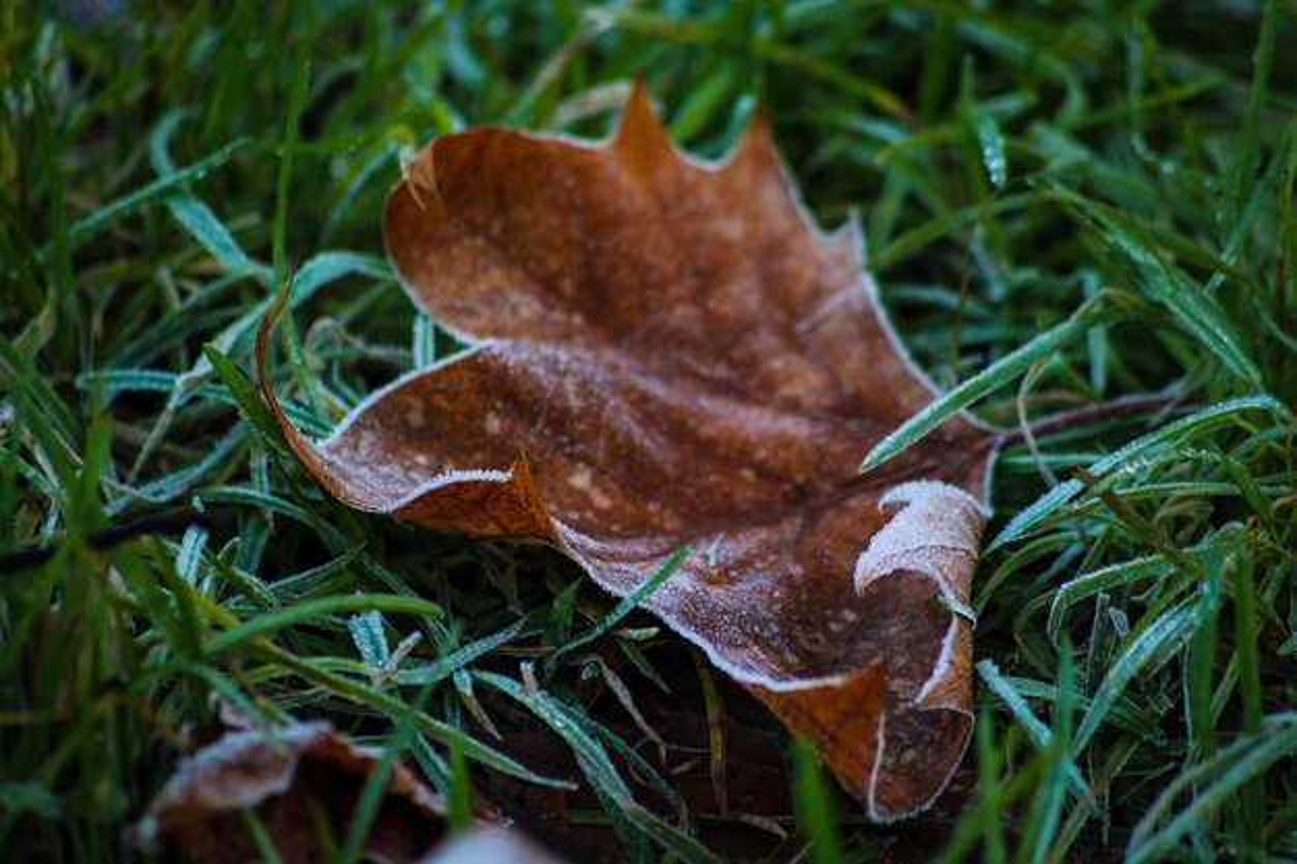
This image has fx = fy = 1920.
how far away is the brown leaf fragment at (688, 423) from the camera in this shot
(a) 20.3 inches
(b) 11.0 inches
b
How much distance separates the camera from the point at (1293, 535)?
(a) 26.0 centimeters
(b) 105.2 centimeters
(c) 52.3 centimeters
a
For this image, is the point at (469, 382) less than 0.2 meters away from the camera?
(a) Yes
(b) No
b
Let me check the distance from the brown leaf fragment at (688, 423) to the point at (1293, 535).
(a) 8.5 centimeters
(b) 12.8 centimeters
a
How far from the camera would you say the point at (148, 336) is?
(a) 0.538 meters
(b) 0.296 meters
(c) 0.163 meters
b
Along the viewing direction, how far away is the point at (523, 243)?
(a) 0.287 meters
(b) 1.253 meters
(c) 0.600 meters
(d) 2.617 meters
a
